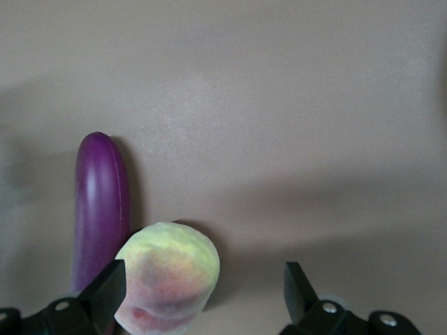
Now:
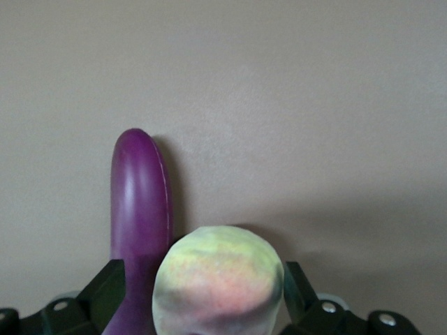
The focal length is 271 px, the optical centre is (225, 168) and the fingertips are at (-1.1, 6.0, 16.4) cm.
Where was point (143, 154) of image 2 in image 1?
[104, 155]
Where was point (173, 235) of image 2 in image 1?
[132, 225]
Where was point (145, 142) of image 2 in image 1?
[106, 145]
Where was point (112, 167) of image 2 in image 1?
[76, 167]
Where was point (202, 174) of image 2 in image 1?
[160, 171]
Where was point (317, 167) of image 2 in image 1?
[267, 165]
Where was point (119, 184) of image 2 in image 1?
[82, 182]
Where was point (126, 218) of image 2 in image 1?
[88, 211]
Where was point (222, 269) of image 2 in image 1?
[168, 264]
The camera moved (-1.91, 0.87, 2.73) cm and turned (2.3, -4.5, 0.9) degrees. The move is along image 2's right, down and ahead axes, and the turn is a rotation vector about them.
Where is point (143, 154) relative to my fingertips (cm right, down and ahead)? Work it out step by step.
Match in image 1: (104, 155)
Lens distortion: small
Without the rotation = (104, 155) rotated by (-2.3, 4.5, -0.9) degrees = (129, 168)
Shift in x = 129 - 143 = -14 px
Pixels from centre = 129 - 225 = -96 px
Depth = (focal length · move right - pixels from centre · move ahead) / shift = (271 · (-1.91) - (-96) · 2.73) / (-14) = (-517.61 - (-262.08)) / (-14) = -255.53 / (-14) = 18.3 cm
Right of the camera = (x - centre x) · depth / focal length = (143 - 225) · 18.3 / 271 = -5.5 cm
Down from the camera = (y - centre y) · depth / focal length = (154 - 168) · 18.3 / 271 = -0.9 cm
From the fingertips = (right, down, depth) - fingertips = (-5.5, -0.9, 18.3) - (-1.1, 6.0, 16.4) = (-4.4, -6.9, 1.9) cm
Between the fingers? no
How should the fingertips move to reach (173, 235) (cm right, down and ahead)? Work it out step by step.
Match in image 1: (132, 225)
Lens distortion: small
Without the rotation = (132, 225) rotated by (-2.3, 4.5, -0.9) degrees = (155, 236)
Shift in x = 155 - 173 = -18 px
Pixels from centre = 155 - 225 = -70 px
Depth = (focal length · move right - pixels from centre · move ahead) / shift = (271 · (-1.91) - (-70) · 2.73) / (-18) = (-517.61 - (-191.1)) / (-18) = -326.51 / (-18) = 18.1 cm
Right of the camera = (x - centre x) · depth / focal length = (173 - 225) · 18.1 / 271 = -3.5 cm
Down from the camera = (y - centre y) · depth / focal length = (235 - 168) · 18.1 / 271 = 4.5 cm
From the fingertips = (right, down, depth) - fingertips = (-3.5, 4.5, 18.1) - (-1.1, 6.0, 16.4) = (-2.4, -1.5, 1.7) cm
Between the fingers? no
